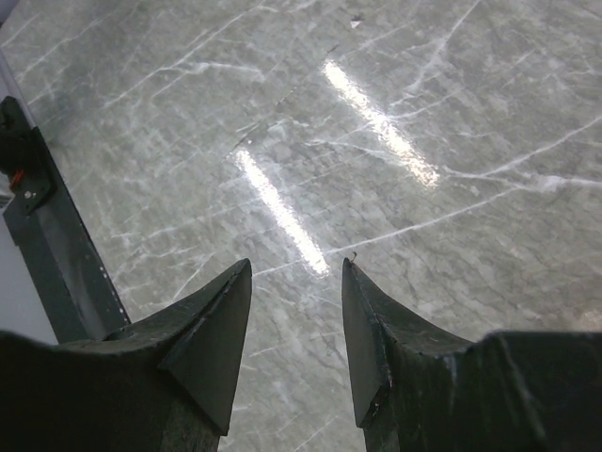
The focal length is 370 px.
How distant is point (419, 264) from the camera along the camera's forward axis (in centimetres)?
32.1

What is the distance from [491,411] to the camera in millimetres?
34

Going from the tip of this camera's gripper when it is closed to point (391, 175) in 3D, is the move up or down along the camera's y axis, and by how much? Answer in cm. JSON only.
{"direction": "up", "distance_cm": 6.2}

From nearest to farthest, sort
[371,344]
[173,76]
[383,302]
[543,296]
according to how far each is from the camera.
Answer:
[371,344] → [383,302] → [543,296] → [173,76]

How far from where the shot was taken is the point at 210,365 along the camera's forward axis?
0.09 m

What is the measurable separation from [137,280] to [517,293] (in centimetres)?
40.4

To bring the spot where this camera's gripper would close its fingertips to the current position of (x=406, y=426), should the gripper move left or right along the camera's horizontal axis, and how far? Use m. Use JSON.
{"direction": "right", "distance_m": 0.022}

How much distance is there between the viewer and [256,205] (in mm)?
390

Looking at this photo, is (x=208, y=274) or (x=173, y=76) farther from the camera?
(x=173, y=76)

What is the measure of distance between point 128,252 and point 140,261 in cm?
2.4

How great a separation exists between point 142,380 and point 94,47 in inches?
23.87

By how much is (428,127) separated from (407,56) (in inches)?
2.83

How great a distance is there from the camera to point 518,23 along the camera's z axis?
1.005 feet

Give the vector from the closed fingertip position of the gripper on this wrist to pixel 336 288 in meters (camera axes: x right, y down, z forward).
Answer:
(0.032, 0.042, 0.199)

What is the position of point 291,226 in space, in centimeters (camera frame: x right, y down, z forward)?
(-1.7, 0.3, 37.2)

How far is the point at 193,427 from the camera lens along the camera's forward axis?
0.08 metres

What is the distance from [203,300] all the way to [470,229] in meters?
0.27

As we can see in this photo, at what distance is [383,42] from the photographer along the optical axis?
351 mm

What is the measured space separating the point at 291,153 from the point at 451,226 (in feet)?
0.56

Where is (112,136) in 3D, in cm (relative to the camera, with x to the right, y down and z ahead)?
(-26.0, -11.7, 48.8)

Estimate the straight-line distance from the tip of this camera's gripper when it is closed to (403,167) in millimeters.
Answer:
217

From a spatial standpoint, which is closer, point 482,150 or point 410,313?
point 410,313

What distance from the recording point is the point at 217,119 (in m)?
0.42

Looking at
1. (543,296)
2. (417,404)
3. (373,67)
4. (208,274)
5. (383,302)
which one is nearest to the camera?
(417,404)

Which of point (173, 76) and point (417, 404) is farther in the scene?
point (173, 76)

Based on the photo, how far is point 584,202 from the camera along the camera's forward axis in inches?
10.93

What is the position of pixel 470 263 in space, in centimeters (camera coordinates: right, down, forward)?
(13.5, 3.2, 30.5)
